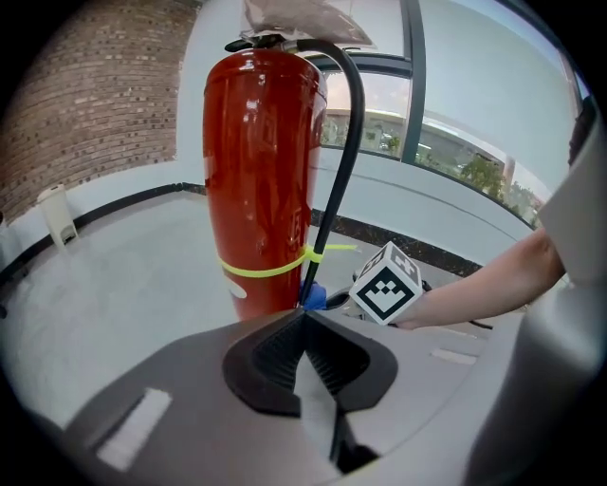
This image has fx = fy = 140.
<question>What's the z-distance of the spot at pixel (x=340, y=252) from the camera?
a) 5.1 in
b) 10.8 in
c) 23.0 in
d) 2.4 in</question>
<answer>c)</answer>
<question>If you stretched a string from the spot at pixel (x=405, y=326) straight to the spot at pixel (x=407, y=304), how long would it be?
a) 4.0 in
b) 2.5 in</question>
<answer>b)</answer>
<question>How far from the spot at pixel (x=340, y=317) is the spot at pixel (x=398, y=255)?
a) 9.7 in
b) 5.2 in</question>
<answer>b)</answer>
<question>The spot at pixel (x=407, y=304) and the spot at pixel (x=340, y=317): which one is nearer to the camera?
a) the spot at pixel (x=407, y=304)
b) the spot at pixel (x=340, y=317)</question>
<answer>b)</answer>
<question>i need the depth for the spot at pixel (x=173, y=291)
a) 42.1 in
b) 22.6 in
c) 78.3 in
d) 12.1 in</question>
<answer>d)</answer>
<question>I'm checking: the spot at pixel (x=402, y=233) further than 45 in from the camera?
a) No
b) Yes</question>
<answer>a)</answer>
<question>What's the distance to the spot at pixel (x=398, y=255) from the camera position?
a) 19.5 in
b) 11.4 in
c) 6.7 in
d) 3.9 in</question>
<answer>c)</answer>
